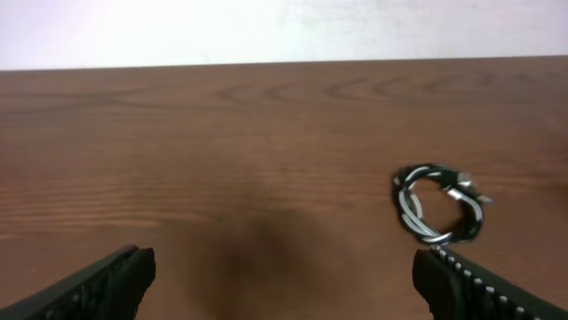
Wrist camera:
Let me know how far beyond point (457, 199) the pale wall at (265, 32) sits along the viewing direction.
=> 150 mm.
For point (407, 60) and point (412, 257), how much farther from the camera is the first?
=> 292 mm.
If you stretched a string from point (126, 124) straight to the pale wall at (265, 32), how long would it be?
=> 294 mm.
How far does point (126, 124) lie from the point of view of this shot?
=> 454 mm.
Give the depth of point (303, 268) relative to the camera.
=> 321 mm.
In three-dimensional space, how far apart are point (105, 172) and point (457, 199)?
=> 481 mm.
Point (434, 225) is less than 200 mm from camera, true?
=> No.
